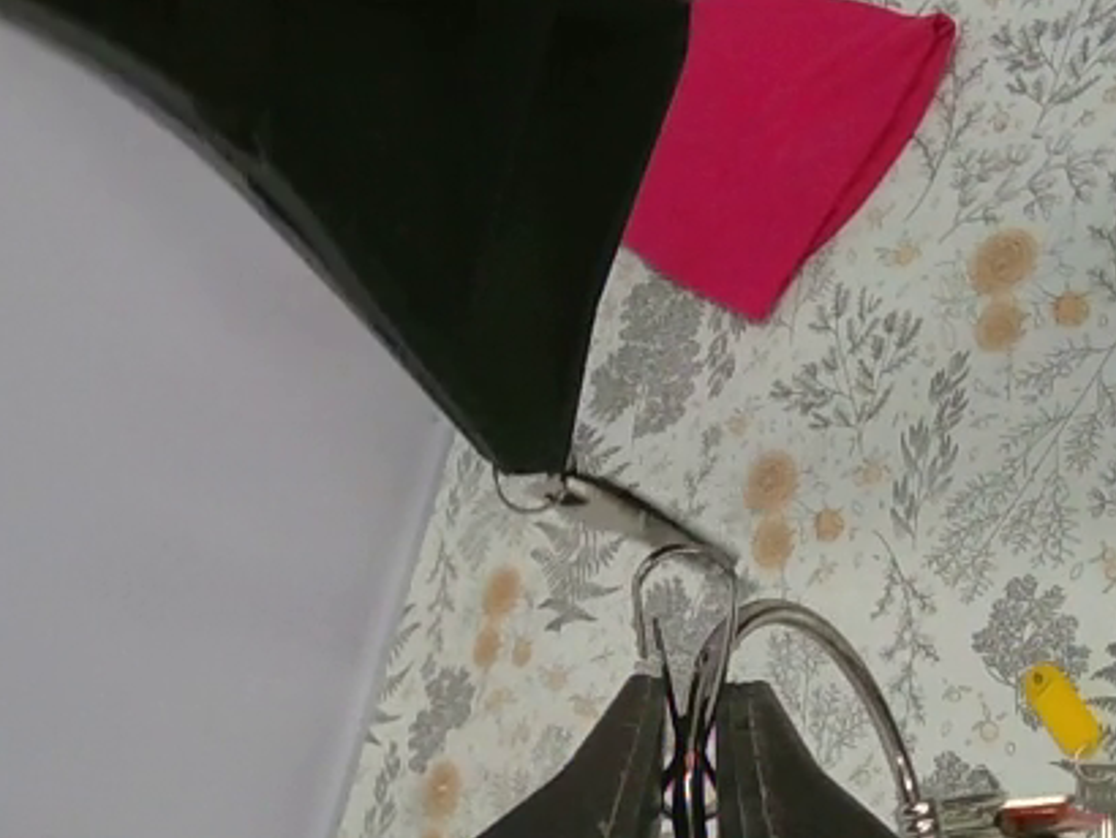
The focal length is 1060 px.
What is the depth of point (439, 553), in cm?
83.2
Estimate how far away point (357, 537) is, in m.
0.845
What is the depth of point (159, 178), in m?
0.712
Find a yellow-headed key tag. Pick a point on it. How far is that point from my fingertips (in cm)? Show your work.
Where the fingertips would meet: at (685, 699), depth ≈ 14.9 cm
Yellow-headed key tag: at (1071, 722), depth ≈ 48.9 cm
Ahead = object depth - fingertip depth = 48.9 - 14.9 = 34.0 cm
Right of the fingertips ≈ 17.0 cm
Down from the fingertips ≈ 5.3 cm
Distance = √(ahead² + right² + down²) = √(34.0² + 17.0² + 5.3²) = 38.4 cm
